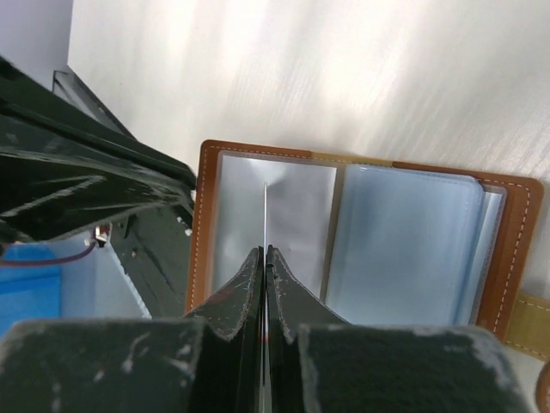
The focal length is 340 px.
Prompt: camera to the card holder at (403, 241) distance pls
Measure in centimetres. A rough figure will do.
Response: It's about 14 cm away.

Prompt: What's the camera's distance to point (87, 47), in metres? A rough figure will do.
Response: The camera is 0.47 m from point (87, 47).

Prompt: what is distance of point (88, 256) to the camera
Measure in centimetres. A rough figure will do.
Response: I'd estimate 48 cm.

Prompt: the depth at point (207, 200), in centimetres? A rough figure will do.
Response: Looks like 18 cm.

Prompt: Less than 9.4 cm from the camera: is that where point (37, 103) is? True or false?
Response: false

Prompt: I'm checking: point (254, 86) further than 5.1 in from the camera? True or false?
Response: true

